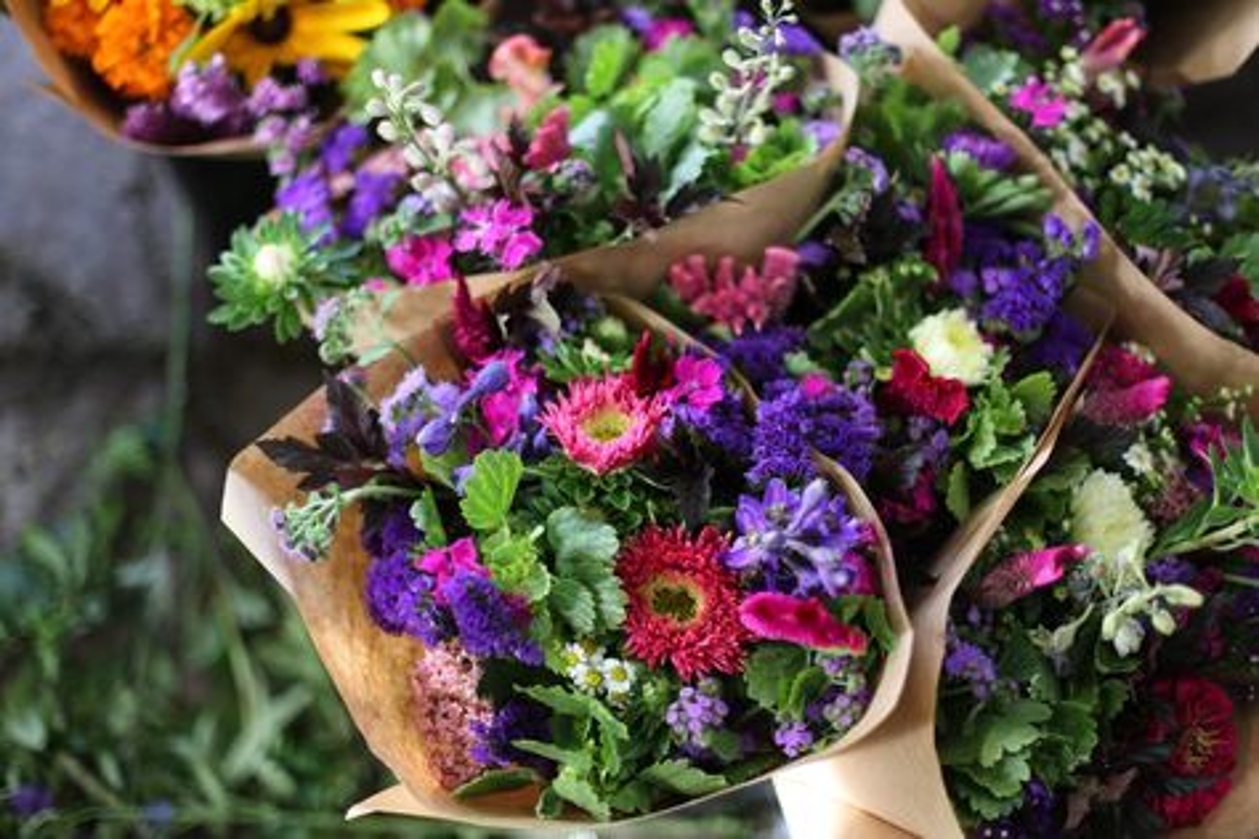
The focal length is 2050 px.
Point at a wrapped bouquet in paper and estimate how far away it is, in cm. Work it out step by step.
Location: (572, 569)
Opposite edges: (248, 452), (901, 681)
Apparent span = sqrt((901 - 248)^2 + (681 - 452)^2) = 692 px
Actual span: about 26.4 cm
Distance = focal length * actual span / apparent span = 2050 * 26.4 / 692 = 78.2 cm
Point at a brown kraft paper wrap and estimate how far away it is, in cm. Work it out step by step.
Location: (394, 657)
Opposite edges: (224, 519), (899, 694)
Apparent span = sqrt((899 - 224)^2 + (694 - 519)^2) = 697 px
Actual span: about 27.6 cm
Distance = focal length * actual span / apparent span = 2050 * 27.6 / 697 = 81.2 cm
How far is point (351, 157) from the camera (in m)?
0.94
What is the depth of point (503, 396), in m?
0.80
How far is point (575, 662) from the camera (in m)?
0.77
